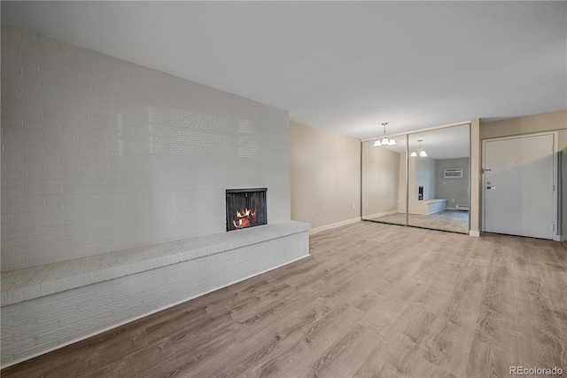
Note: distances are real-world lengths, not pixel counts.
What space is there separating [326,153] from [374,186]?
2.21 meters

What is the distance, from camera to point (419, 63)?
2.29 metres

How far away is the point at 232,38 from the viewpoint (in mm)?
1891

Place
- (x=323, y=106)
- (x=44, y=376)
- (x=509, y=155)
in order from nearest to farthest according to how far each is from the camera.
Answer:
(x=44, y=376) → (x=323, y=106) → (x=509, y=155)

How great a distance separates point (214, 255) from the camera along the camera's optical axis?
2.42m

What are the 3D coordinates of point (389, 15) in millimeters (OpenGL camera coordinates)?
(829, 1356, -1625)

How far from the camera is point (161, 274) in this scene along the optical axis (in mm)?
2057

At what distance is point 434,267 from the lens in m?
2.90

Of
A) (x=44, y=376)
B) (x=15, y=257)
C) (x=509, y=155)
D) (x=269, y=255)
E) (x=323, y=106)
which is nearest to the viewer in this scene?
(x=44, y=376)

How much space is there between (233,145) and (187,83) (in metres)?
0.95

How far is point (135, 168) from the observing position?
7.41 ft

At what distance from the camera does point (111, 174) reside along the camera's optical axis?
2.12 meters

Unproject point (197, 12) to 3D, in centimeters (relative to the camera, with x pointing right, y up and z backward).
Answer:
(-67, 136, -160)

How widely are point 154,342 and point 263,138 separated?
9.21ft

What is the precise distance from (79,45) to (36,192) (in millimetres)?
1414

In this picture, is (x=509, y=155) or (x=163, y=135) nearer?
(x=163, y=135)

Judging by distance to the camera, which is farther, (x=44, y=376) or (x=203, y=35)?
(x=203, y=35)

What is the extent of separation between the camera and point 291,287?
2441 millimetres

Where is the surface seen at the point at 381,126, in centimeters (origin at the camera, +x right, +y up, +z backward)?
(228, 146, -484)

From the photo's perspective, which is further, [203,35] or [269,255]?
[269,255]

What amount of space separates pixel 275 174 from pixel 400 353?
2752 millimetres

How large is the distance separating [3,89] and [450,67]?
4.27m

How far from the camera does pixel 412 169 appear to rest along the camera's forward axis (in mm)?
5496
